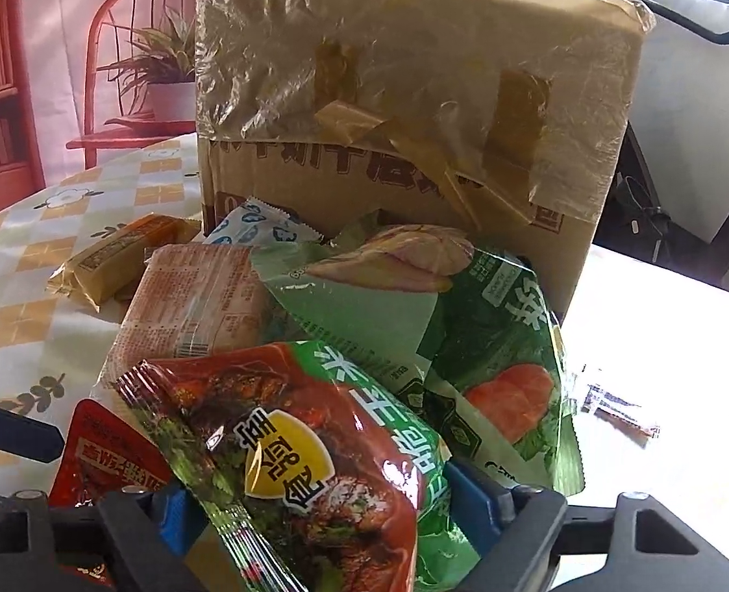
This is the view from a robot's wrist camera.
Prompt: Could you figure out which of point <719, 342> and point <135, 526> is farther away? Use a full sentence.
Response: Of point <719, 342> and point <135, 526>, the one farther from the camera is point <719, 342>.

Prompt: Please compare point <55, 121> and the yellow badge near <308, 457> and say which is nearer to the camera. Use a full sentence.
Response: In this photo, of point <55, 121> and the yellow badge near <308, 457>, the one closer to the camera is the yellow badge near <308, 457>.

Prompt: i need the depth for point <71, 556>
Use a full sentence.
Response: The camera is separated from point <71, 556> by 7.0cm.

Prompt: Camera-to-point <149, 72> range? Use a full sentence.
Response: The z-distance from the camera to point <149, 72> is 81.3cm.

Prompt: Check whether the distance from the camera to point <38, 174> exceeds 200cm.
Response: No

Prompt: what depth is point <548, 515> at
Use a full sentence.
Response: The range from the camera to point <548, 515> is 7.9cm.

